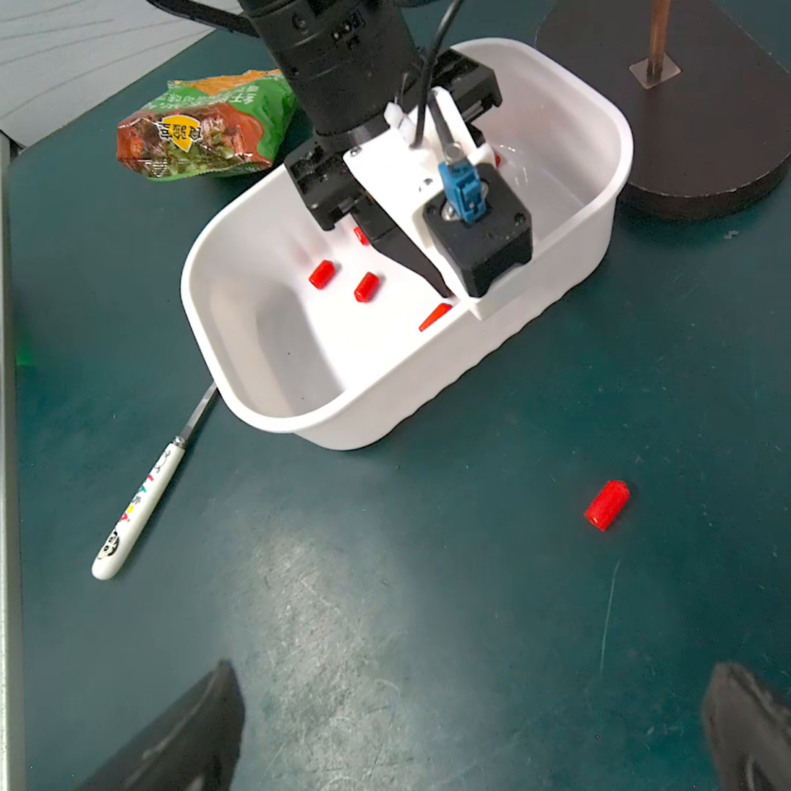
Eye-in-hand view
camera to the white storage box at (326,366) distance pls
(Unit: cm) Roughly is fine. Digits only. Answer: 32
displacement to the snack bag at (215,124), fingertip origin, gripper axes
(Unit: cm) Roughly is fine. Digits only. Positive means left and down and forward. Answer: [18, -11, 35]
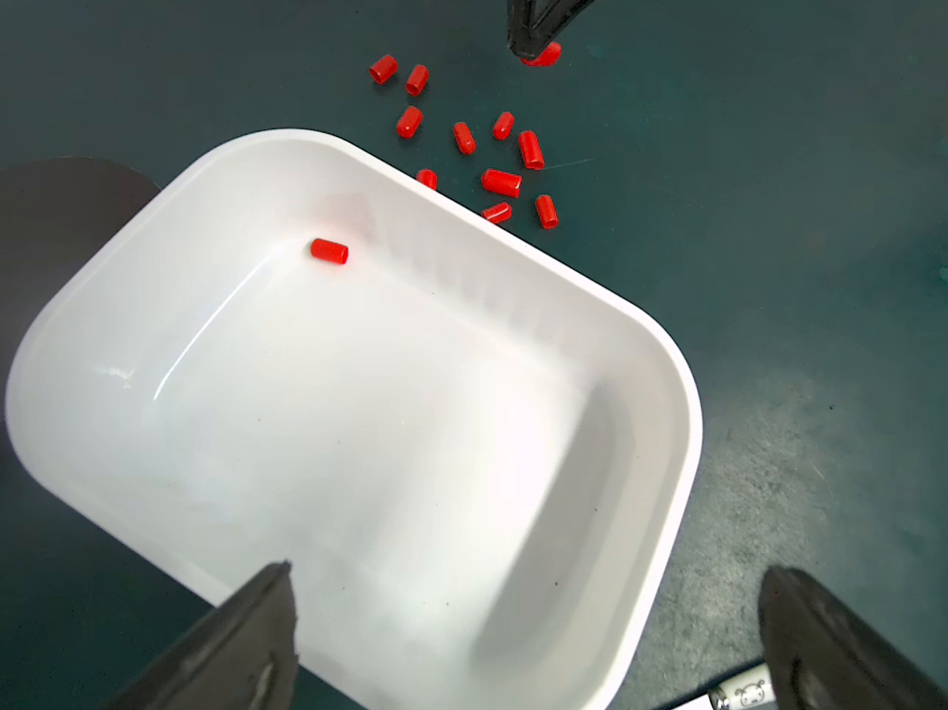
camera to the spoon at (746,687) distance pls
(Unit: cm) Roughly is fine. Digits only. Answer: 22
